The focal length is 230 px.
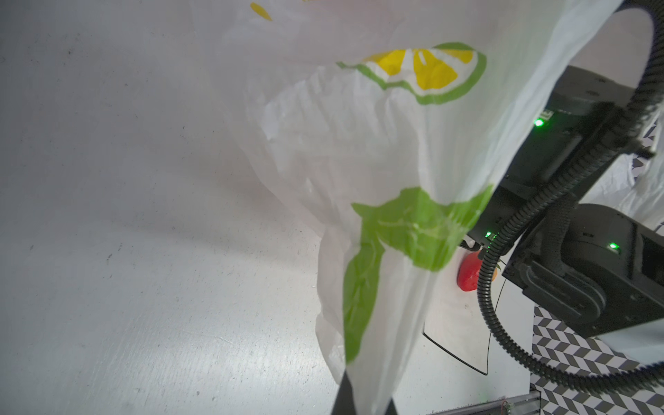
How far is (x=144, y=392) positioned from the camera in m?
0.186

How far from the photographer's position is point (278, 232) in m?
0.254

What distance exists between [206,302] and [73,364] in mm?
86

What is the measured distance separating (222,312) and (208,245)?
2.39 inches

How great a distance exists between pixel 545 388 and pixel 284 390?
788 mm

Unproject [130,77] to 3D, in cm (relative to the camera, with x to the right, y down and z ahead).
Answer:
(-17.8, -11.0, 19.1)

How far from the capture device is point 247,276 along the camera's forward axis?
0.765ft

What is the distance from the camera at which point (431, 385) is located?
385 millimetres

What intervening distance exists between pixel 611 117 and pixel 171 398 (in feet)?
1.140

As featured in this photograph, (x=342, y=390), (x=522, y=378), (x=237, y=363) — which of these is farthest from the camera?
(x=522, y=378)

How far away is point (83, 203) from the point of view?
172 millimetres

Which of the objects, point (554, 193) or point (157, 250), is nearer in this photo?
point (554, 193)

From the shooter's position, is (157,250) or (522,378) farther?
(522,378)

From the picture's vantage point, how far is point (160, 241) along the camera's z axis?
19.6 centimetres

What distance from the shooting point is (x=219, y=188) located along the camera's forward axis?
8.75 inches

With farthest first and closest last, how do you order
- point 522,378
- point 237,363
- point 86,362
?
point 522,378
point 237,363
point 86,362

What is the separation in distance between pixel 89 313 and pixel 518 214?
31.5 cm

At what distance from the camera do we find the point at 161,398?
0.192 metres

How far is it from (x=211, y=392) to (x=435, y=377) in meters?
0.340

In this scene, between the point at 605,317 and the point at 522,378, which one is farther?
the point at 522,378

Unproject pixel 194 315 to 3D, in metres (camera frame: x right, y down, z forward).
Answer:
(-0.137, 0.080, 0.207)

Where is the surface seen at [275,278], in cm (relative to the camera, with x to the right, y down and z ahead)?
(-7.7, 5.9, 24.9)

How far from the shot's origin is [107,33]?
185mm
